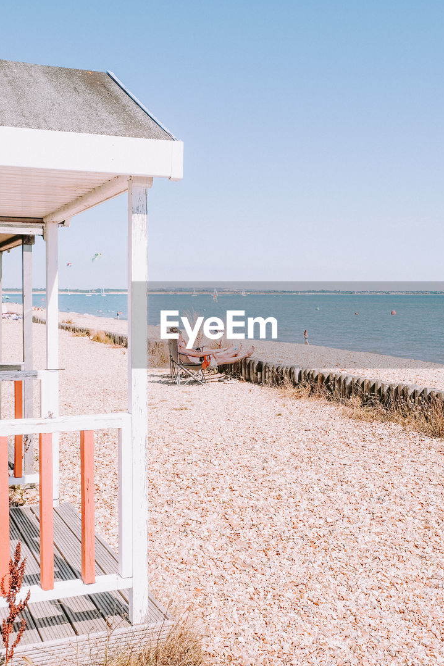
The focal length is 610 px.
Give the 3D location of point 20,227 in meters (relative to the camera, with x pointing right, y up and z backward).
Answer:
(-1.54, 0.80, -4.63)

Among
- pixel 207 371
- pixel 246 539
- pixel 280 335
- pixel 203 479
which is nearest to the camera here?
pixel 246 539

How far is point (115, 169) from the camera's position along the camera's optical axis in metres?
2.76

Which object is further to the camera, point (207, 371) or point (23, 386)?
point (207, 371)

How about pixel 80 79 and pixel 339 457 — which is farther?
pixel 339 457

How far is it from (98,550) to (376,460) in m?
3.77

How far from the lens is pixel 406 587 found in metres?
3.94

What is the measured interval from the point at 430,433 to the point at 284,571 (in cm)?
421

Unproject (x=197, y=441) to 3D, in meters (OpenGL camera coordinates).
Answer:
(-0.30, -1.35, -7.60)

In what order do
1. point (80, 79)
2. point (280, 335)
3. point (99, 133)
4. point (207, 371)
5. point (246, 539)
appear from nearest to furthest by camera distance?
point (99, 133), point (80, 79), point (246, 539), point (207, 371), point (280, 335)

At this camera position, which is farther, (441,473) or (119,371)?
(119,371)

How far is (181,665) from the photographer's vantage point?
9.50 feet

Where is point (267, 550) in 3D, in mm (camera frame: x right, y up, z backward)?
(328, -1563, -4431)

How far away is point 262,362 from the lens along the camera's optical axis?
482 inches

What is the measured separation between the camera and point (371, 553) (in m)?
4.41

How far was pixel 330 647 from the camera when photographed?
3269mm

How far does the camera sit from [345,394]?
9.76 metres

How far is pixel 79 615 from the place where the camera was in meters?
3.07

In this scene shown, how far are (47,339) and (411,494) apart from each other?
3.53 meters

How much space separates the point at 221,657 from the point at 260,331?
36.3 metres

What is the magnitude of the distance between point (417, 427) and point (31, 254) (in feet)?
17.6

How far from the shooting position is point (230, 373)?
13.1 meters

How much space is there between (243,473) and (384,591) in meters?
2.52
